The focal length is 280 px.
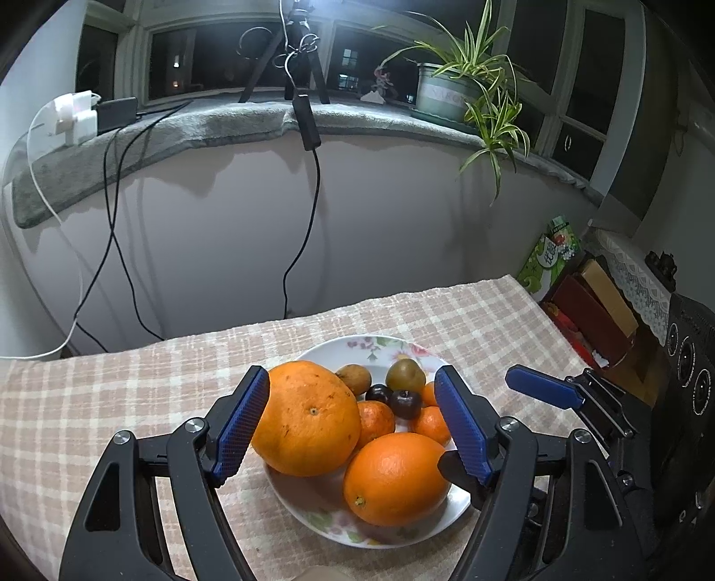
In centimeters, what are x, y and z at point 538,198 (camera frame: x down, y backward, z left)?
(-25.0, -54.6, -47.2)

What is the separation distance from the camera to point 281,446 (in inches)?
5.05

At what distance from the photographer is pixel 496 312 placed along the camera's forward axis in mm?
351

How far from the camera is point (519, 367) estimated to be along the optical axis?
156mm

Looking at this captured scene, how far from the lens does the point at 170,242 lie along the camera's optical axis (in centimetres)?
31.5

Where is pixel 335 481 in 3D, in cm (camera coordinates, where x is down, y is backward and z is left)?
(13.7, -17.1, 1.2)

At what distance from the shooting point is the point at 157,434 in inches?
6.61

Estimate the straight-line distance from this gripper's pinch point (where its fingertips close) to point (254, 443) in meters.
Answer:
0.076

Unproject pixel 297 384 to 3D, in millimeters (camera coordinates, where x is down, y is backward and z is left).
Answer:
(49, -149, 31)

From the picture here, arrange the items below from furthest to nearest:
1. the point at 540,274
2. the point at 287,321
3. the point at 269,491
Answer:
1. the point at 540,274
2. the point at 287,321
3. the point at 269,491

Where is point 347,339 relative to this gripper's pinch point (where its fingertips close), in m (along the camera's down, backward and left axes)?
(0.002, -0.109, 0.004)

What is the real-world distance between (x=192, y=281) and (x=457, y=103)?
0.534m

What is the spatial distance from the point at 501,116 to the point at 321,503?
44.6cm

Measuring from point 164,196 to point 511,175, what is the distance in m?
0.616

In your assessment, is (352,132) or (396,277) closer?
(352,132)

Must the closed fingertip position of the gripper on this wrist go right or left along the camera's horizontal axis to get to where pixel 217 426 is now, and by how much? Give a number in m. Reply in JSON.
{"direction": "left", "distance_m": 0.043}

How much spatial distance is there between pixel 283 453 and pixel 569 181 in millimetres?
857

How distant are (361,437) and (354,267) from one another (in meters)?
0.349

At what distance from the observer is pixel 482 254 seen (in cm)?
61.3

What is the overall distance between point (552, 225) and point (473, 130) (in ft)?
1.458

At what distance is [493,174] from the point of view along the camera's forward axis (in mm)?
447

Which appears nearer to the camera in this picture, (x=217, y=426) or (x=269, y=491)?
(x=217, y=426)

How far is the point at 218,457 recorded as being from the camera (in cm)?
6.3

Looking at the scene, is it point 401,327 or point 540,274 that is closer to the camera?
point 401,327

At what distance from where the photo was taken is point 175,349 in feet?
0.763

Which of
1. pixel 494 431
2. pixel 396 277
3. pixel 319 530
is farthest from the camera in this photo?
pixel 396 277

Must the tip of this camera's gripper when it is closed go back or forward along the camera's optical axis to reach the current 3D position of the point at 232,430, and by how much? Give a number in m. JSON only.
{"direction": "back", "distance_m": 0.056}
